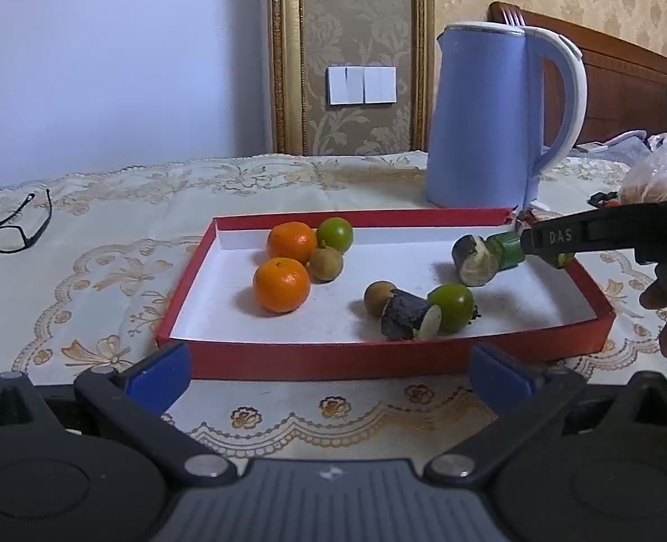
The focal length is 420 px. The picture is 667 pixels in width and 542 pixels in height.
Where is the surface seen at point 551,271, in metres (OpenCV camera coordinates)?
(0.199, 0.003, 0.348)

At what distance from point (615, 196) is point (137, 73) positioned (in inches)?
39.41

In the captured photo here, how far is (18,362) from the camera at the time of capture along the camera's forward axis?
0.826 ft

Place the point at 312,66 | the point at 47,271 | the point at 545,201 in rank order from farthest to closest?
the point at 312,66
the point at 545,201
the point at 47,271

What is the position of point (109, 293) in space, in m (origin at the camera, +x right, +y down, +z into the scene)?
(-0.200, 0.023, 0.339)

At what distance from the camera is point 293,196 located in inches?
21.04

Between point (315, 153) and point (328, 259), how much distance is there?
0.67 m

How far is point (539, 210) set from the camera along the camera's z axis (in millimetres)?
472

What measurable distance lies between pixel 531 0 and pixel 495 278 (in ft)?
3.76

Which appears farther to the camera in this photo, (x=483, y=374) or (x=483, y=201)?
(x=483, y=201)

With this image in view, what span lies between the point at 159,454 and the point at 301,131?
0.92 m

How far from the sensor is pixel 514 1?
98.3 centimetres

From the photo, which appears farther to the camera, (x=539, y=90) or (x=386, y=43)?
(x=386, y=43)

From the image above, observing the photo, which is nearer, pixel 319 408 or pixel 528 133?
pixel 319 408

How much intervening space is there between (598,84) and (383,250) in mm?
1260

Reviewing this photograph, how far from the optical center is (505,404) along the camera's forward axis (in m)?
0.10

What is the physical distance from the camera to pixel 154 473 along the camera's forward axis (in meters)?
0.06

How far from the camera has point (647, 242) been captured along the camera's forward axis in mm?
162

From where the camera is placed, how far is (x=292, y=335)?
29.8 centimetres

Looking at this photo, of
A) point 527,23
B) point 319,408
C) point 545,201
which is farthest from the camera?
point 527,23

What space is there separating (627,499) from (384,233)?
0.37 m

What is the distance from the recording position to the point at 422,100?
38.46 inches

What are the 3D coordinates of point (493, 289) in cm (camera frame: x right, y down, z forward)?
(13.7, 1.7, 34.2)
